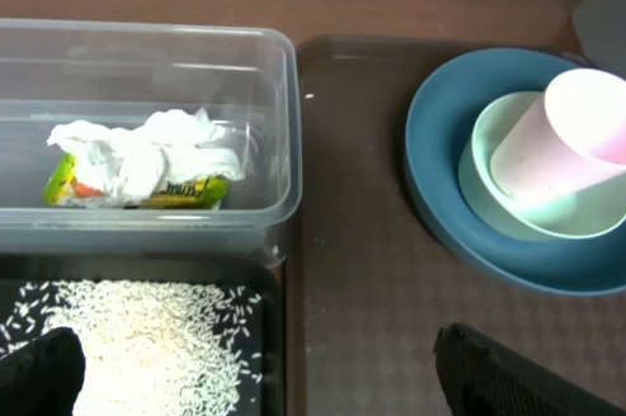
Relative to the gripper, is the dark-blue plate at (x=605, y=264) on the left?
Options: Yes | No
No
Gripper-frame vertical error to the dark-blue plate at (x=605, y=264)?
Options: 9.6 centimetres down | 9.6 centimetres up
9.6 centimetres down
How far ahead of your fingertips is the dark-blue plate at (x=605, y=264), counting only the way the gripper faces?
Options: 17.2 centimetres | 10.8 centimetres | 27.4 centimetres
17.2 centimetres
